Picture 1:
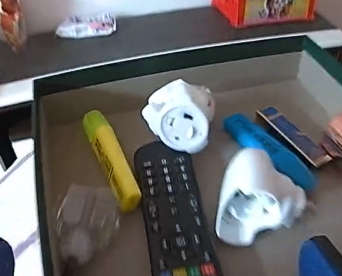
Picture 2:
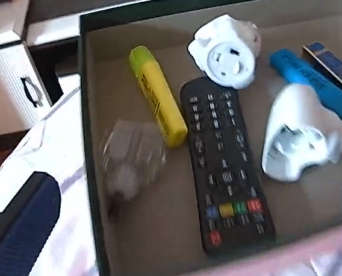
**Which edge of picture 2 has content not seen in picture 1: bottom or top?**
bottom

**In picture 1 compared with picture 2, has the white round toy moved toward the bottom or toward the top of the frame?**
toward the bottom

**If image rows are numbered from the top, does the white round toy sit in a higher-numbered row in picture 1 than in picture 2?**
yes

